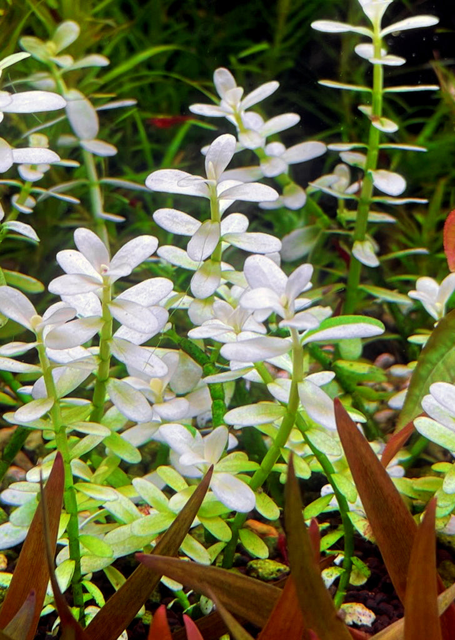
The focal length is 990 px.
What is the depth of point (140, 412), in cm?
20.5
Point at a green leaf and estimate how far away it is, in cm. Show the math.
Position in the image: (344, 329)
Edge pixels: (304, 335), (382, 324)
Apparent size = √((382 - 304)² + (335 - 324)²) = 79 px
Physical size ≈ 1.6 cm
Distance = focal length × physical size / apparent size = 990 × 1.6 / 79 = 20.1 cm
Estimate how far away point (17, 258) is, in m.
0.364
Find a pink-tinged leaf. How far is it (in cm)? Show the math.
Position in the image: (379, 500)
Edge pixels: (337, 399), (404, 598)
Apparent size = √((404 - 337)² + (598 - 399)²) = 210 px
Physical size ≈ 3.8 cm
Distance = focal length × physical size / apparent size = 990 × 3.8 / 210 = 17.9 cm
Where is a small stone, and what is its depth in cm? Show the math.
Position in the image: (266, 569)
Edge pixels: (246, 568), (289, 570)
Apparent size = √((289 - 246)² + (570 - 568)²) = 43 px
Physical size ≈ 1.0 cm
Distance = focal length × physical size / apparent size = 990 × 1.0 / 43 = 23.0 cm
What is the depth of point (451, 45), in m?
0.353
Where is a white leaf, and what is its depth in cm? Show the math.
Position in the image: (255, 349)
Edge pixels: (220, 353), (290, 345)
Apparent size = √((290 - 220)² + (353 - 345)²) = 70 px
Physical size ≈ 1.3 cm
Distance = focal length × physical size / apparent size = 990 × 1.3 / 70 = 18.4 cm
